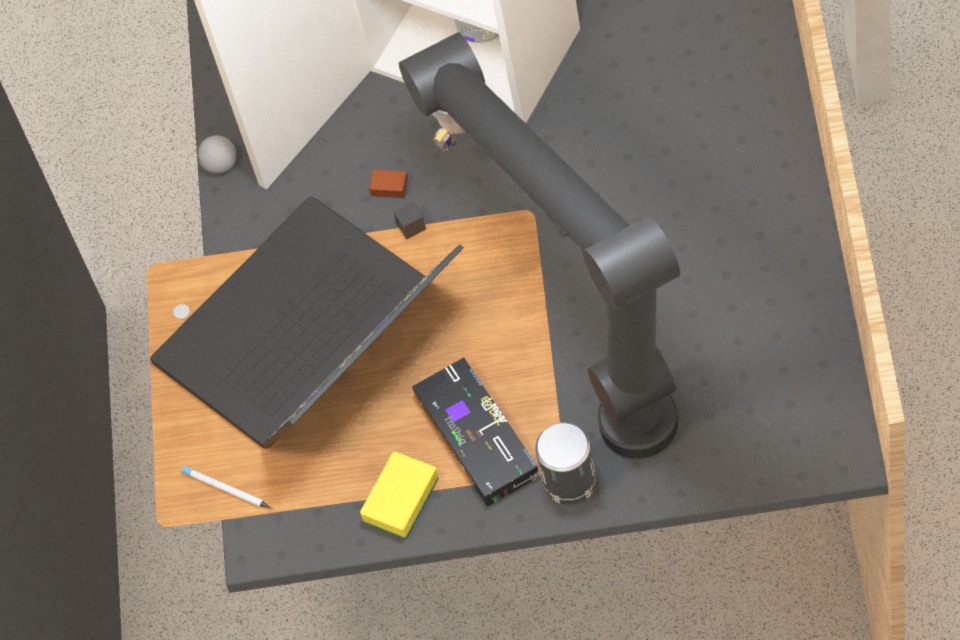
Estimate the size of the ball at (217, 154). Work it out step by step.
Real size ≈ 5.6 cm
Opposite edges: (217, 135), (217, 173)
Size in pixels = 173 - 135 = 38 px
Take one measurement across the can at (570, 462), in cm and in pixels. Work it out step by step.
Real size ≈ 7.1 cm
Opposite edges: (540, 468), (592, 458)
Size in pixels = √((592 - 540)² + (468 - 458)²) = 53 px
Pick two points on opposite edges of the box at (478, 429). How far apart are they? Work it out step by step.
Real size ≈ 8.8 cm
Opposite edges: (449, 449), (501, 414)
Size in pixels = √((501 - 449)² + (449 - 414)²) = 63 px
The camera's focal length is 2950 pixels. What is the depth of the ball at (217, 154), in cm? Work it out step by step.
Distance = focal length · real size / size in pixels = 2950 · 5.6 / 38 = 434.7 cm
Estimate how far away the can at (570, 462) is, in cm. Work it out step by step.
Distance = focal length · real size / size in pixels = 2950 · 7.1 / 53 = 395.2 cm
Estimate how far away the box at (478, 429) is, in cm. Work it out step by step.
Distance = focal length · real size / size in pixels = 2950 · 8.8 / 63 = 412.1 cm
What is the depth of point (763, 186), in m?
4.248
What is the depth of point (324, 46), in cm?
427.9
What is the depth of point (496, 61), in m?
4.400
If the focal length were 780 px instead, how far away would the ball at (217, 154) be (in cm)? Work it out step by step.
Distance = focal length · real size / size in pixels = 780 · 5.6 / 38 = 114.9 cm
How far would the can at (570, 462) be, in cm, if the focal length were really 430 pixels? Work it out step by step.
Distance = focal length · real size / size in pixels = 430 · 7.1 / 53 = 57.6 cm
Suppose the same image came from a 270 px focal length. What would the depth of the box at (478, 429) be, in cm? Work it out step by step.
Distance = focal length · real size / size in pixels = 270 · 8.8 / 63 = 37.7 cm
